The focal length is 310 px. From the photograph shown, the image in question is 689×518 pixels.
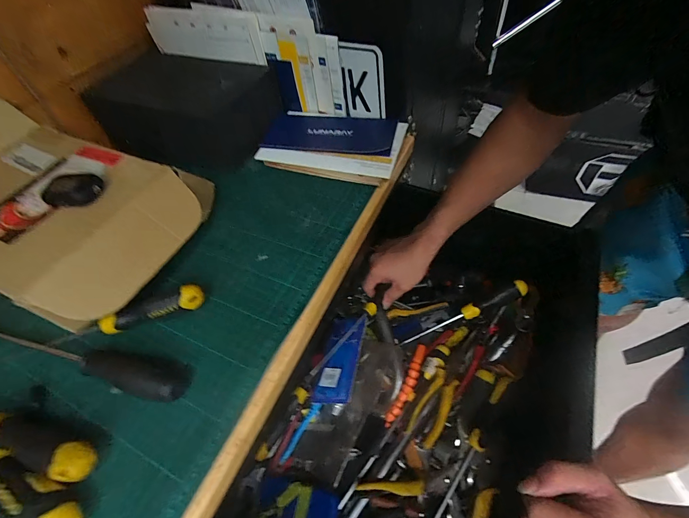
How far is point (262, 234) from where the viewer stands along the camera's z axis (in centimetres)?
41.9

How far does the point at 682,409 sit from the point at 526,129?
581 mm

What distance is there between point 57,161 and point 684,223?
842 millimetres

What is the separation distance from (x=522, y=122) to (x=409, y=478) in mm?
543

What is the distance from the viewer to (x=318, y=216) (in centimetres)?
42.9

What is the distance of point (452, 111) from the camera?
46.50 inches

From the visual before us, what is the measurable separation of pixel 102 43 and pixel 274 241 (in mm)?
474

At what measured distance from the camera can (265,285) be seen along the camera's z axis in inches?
14.47

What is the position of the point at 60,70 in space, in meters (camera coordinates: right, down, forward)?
(-0.424, -0.281, 0.469)

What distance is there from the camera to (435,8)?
730 millimetres

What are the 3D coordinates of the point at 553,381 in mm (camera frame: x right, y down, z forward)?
(338, 198, 507)

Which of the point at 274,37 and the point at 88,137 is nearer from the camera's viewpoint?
the point at 274,37

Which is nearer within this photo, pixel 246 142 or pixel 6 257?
pixel 6 257

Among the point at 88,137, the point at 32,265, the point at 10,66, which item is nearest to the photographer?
the point at 32,265

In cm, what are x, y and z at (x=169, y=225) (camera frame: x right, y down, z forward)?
(-20.6, -3.9, 37.1)

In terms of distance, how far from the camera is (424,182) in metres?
1.365

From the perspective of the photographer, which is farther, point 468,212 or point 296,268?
point 468,212

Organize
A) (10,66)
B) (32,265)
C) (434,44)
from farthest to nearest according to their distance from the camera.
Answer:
1. (434,44)
2. (10,66)
3. (32,265)

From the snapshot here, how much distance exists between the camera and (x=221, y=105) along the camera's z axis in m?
0.524

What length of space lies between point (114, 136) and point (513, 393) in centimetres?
80.8

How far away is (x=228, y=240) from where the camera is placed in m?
0.412

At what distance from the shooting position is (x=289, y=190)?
1.509 feet

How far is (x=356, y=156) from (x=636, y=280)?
482 millimetres
